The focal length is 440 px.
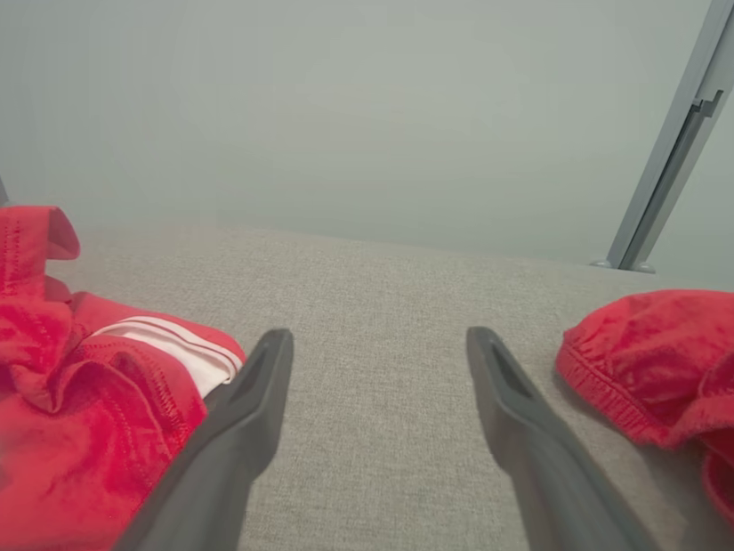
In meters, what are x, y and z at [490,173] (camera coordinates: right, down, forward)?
(0.180, -0.148, 0.641)

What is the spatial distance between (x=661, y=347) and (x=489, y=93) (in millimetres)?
485

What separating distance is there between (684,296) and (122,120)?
0.703 m

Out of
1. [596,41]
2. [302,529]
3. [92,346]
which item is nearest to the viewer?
[302,529]

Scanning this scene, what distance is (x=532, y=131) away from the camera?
1.998 ft

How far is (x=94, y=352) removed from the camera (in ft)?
0.601

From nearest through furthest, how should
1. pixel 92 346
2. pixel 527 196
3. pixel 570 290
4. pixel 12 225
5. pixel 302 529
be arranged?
pixel 302 529
pixel 92 346
pixel 12 225
pixel 570 290
pixel 527 196

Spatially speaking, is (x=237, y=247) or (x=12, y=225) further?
(x=237, y=247)

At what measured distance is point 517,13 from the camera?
0.545 meters

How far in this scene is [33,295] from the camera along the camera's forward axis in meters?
0.217

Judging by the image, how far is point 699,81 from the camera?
0.567 meters

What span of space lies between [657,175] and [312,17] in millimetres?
525

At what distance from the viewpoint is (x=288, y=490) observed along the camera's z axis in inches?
7.10

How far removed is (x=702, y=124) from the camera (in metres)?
0.591

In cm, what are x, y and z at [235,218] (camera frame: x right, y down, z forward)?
(-20.5, -8.8, 70.4)

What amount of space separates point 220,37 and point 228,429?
628 mm

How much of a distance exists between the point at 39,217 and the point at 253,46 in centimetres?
45.2

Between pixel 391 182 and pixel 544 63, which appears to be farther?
pixel 391 182

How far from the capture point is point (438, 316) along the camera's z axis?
29.7cm

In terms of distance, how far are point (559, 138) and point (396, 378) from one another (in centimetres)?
51.3

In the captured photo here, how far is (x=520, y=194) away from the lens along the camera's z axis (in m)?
0.654

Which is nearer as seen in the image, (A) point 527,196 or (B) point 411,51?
(B) point 411,51

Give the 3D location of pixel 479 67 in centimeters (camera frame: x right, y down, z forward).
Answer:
(14.5, -26.8, 57.8)
